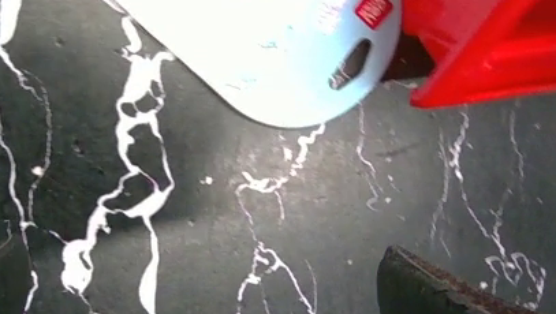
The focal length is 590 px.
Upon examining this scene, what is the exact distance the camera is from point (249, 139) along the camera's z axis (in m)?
0.222

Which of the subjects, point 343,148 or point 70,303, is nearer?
point 70,303

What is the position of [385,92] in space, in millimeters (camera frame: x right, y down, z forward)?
(41, -25, 237)

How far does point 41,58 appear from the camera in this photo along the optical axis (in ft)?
0.627

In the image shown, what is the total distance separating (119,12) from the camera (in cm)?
19.7

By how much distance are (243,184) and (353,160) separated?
0.045m

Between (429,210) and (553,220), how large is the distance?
0.211 feet

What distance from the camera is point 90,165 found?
0.668ft

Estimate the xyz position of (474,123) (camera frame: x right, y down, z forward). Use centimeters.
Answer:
(7.9, -1.3, 25.3)

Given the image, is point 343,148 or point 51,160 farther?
point 343,148

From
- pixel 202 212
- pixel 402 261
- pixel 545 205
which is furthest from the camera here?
pixel 545 205

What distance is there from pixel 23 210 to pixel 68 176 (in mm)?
20

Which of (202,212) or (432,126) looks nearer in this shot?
(202,212)

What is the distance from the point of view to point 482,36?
0.179 meters

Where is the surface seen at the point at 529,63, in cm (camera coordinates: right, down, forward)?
(8.1, -3.0, 20.3)

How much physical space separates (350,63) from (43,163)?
0.388 feet

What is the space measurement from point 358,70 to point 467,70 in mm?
47

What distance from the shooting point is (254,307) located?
0.775 ft

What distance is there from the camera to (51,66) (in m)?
0.193

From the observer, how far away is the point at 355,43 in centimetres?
22.8

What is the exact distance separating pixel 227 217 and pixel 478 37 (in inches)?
4.18

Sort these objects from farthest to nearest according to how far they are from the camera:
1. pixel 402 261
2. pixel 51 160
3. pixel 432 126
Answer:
pixel 432 126 > pixel 51 160 > pixel 402 261

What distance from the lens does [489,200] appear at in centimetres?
26.4
